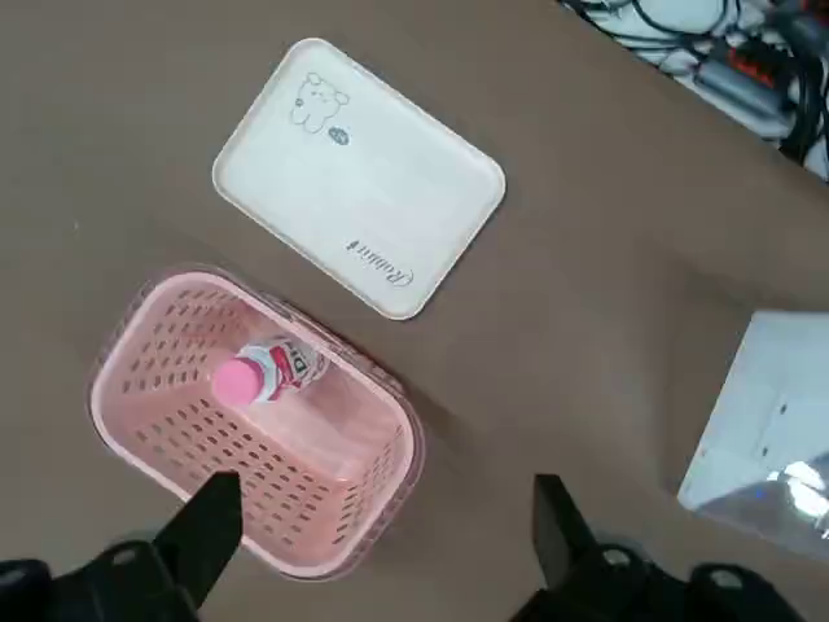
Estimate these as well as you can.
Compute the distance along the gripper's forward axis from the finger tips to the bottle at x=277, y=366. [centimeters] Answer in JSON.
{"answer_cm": 29.4}

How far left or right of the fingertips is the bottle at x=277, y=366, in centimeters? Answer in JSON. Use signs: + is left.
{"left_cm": 12.2}

